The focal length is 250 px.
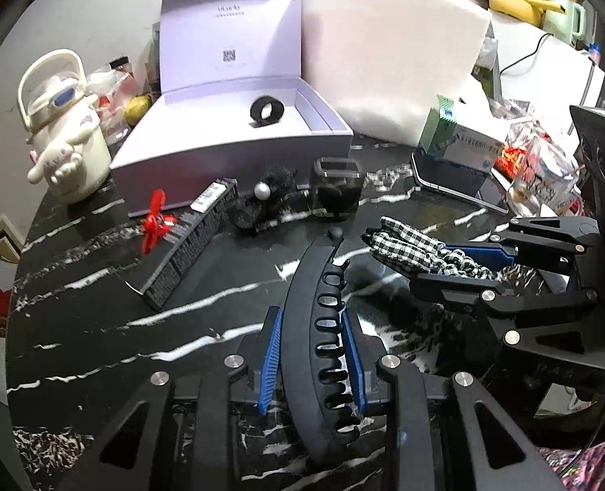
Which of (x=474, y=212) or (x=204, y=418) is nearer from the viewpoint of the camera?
(x=204, y=418)

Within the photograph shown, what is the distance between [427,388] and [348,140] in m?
0.201

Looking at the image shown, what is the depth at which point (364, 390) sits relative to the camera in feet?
0.226

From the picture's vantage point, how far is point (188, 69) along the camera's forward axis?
28.0cm

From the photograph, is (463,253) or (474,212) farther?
(474,212)

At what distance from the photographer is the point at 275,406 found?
0.120 metres

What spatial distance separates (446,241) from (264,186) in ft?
0.564

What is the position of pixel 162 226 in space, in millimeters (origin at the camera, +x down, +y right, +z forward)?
(-14, -106, 166)

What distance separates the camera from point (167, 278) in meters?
0.151

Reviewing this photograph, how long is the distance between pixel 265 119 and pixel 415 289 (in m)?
0.293

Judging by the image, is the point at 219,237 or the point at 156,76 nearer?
the point at 219,237

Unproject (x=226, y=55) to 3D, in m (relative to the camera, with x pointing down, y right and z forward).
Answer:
(-0.291, -0.118, 0.283)

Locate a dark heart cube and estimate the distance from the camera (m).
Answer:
(336,187), 0.187 m

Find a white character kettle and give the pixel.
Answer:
(64, 138)

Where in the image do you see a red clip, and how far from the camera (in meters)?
[155, 223], 0.164 meters

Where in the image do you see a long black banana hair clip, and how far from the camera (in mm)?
(320, 320), 113 mm

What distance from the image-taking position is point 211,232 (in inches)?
7.48

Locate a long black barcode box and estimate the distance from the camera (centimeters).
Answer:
(189, 240), 16.5 centimeters

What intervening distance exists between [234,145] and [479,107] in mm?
379

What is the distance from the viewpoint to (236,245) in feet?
0.625

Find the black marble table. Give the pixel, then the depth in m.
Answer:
(108,300), 0.149 m

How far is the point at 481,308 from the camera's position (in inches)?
3.66

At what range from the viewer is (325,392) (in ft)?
0.303
